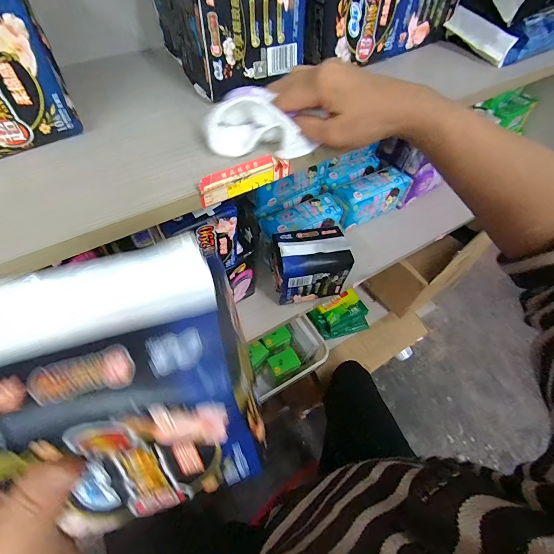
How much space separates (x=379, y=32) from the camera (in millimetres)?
374

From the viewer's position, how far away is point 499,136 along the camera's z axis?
0.792 feet

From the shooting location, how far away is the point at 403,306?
866mm

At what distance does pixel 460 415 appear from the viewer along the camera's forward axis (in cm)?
114.6

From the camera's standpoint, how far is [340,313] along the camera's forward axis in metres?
0.89

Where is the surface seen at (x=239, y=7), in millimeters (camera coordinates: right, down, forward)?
(-34, -245, 289)

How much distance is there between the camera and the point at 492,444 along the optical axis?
3.550 ft

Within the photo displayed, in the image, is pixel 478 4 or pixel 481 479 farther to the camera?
pixel 478 4

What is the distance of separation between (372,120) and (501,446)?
1275 mm

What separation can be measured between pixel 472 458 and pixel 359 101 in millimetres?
1251

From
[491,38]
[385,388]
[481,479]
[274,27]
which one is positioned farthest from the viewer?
[385,388]

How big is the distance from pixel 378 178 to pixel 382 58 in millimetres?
248

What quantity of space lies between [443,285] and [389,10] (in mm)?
1264

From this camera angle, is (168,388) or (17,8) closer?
(168,388)

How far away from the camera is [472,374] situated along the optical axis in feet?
4.00

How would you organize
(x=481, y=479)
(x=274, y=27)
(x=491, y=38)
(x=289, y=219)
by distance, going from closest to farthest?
(x=481, y=479)
(x=274, y=27)
(x=491, y=38)
(x=289, y=219)

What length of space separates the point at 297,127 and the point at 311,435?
98.4 centimetres

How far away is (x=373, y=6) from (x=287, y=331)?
0.60 meters

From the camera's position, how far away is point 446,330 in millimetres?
1348

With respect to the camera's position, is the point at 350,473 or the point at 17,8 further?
the point at 350,473

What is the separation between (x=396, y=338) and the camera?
0.99m

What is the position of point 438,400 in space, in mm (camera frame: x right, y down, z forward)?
(599, 460, 1178)

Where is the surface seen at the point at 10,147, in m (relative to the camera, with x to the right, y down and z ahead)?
(-0.228, -0.111, 0.272)
